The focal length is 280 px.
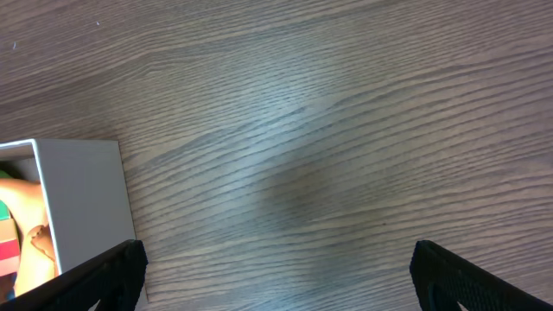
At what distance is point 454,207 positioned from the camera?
0.29 metres

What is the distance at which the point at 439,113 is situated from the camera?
29.2 centimetres

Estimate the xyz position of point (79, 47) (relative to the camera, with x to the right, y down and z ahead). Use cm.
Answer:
(-21.7, -12.0, 30.9)

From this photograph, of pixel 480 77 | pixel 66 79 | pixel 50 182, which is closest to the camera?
pixel 50 182

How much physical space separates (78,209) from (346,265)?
26.3cm

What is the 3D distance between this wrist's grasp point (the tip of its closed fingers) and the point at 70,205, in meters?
0.21

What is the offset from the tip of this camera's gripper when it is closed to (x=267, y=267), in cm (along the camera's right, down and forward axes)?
(-0.7, 8.8, 21.0)

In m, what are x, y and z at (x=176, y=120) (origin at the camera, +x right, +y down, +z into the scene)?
(-0.106, -0.037, 0.306)

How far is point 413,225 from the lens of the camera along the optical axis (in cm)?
29.6

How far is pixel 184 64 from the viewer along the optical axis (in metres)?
0.30

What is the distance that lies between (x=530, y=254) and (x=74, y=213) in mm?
441

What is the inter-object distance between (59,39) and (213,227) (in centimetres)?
27.2

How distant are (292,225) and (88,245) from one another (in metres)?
0.19

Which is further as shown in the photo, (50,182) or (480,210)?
(480,210)

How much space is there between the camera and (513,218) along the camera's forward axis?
0.29m

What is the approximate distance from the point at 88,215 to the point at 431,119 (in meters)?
0.34

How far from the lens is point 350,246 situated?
0.30 metres

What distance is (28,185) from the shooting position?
0.26m

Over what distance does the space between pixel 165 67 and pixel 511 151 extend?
1.240 ft

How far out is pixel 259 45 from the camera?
0.30 meters

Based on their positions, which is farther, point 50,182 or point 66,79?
point 66,79

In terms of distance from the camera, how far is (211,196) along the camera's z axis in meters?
0.31

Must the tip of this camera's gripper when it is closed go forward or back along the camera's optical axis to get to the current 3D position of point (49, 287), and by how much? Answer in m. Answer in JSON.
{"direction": "back", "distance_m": 0.032}

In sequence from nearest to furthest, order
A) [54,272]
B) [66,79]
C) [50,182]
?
[50,182], [54,272], [66,79]

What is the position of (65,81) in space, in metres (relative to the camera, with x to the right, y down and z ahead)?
(-0.234, -0.082, 0.311)

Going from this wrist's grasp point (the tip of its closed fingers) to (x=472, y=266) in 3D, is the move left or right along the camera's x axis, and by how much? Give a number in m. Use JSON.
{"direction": "right", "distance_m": 0.051}

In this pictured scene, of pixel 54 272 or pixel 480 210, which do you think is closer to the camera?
pixel 54 272
